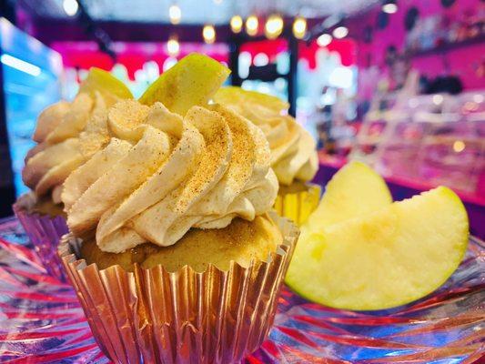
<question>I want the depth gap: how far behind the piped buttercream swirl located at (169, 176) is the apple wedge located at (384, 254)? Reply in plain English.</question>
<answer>Just about 3.5 centimetres.</answer>
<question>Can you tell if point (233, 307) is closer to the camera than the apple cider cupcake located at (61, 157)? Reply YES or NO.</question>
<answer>YES</answer>
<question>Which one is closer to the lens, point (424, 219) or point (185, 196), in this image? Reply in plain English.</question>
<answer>Point (185, 196) sits closer.</answer>
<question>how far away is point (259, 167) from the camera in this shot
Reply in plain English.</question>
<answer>Around 19.1 centimetres.</answer>
